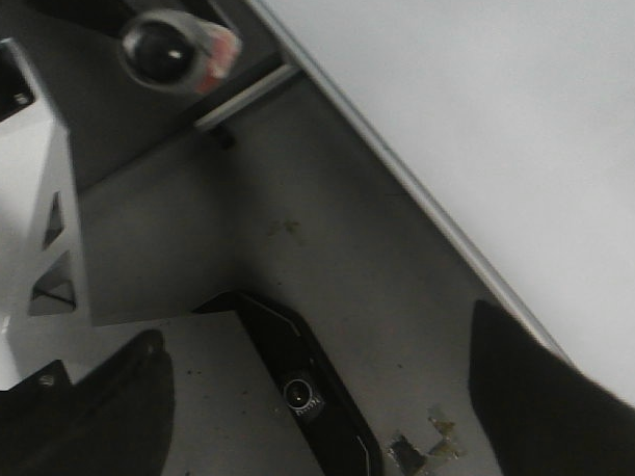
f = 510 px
**For this image, determine the depth of the point at <552, 123>.**
13.5in.

**How far back from the lens is the point at <562, 447>?**
3.1in.

**In terms of distance to the camera, which is greater: the point at <184, 264> or the point at <581, 431>?**
The point at <184, 264>.

**Which is nearer to the camera, would you say: the point at <379, 138> or the point at <331, 349>?**
The point at <379, 138>.

